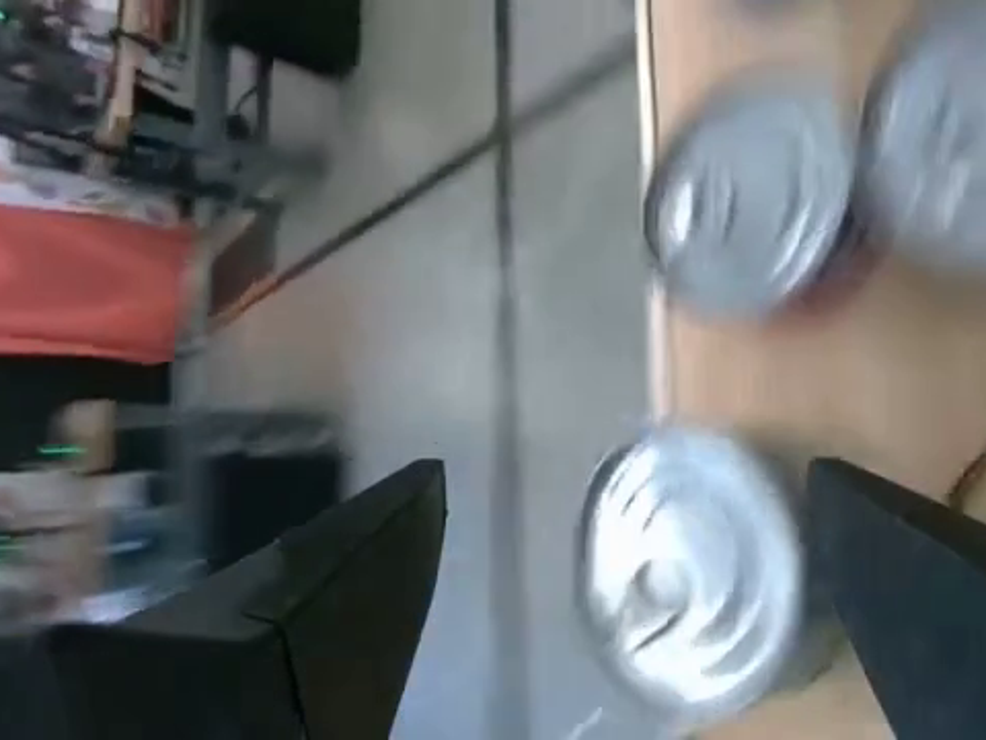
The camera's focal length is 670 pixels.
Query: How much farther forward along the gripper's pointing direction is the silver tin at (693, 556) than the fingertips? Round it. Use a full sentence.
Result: In the gripper's forward direction, the gap from the tips to the silver tin at (693, 556) measures 7 centimetres.
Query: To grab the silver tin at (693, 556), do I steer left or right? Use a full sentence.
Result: To grasp the silver tin at (693, 556), the jaws have to slide right.
